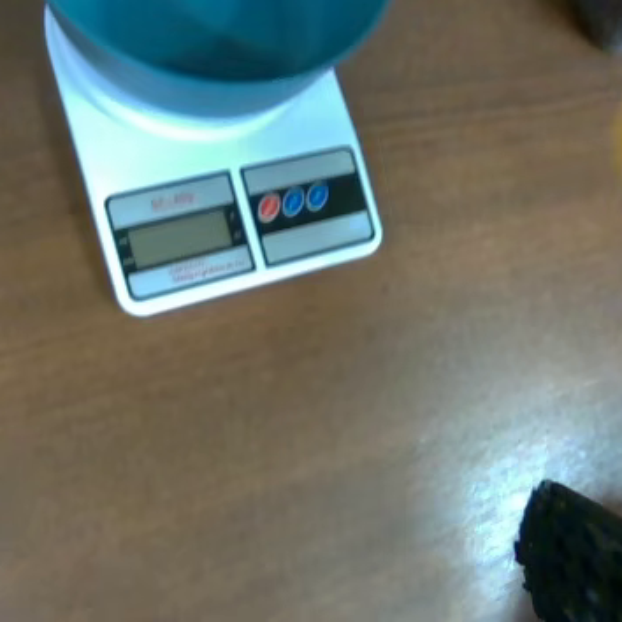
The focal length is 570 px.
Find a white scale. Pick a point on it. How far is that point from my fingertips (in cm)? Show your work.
Where the fingertips would meet: pixel (260, 508), depth: about 9.5 cm
White scale: pixel (232, 199), depth: about 30.7 cm
Ahead = object depth - fingertip depth = 30.7 - 9.5 = 21.2 cm
Right of the fingertips: about -1.7 cm
Down from the fingertips: about -9.1 cm
Distance = sqrt(ahead^2 + right^2 + down^2) = sqrt(21.2^2 + (-1.7)^2 + (-9.1)^2) = 23.1 cm
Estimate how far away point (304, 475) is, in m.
0.31
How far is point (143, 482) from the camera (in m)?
0.29
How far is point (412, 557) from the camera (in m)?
0.32
